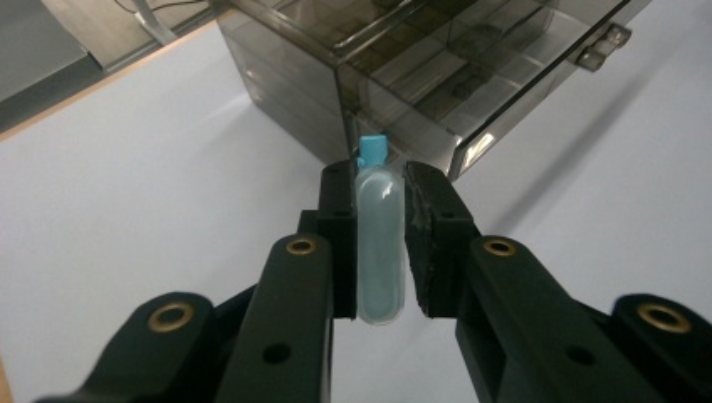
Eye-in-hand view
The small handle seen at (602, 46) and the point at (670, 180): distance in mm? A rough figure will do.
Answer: That's roughly 116 millimetres.
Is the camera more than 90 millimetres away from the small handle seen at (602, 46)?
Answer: yes
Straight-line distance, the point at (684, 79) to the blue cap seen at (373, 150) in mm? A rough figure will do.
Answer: About 324 millimetres.
